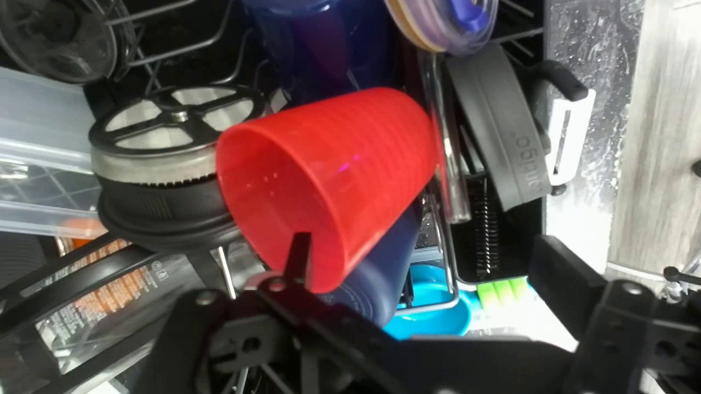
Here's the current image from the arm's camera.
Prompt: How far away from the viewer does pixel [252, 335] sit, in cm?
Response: Approx. 11.3 cm.

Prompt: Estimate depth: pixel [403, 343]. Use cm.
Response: Approx. 8.4 cm.

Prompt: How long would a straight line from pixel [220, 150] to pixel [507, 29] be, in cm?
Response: Approx. 14.7 cm.

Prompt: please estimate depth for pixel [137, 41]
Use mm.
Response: Approx. 284 mm.

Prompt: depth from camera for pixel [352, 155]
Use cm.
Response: Approx. 15.2 cm.

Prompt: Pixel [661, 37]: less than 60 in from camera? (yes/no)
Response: Yes.

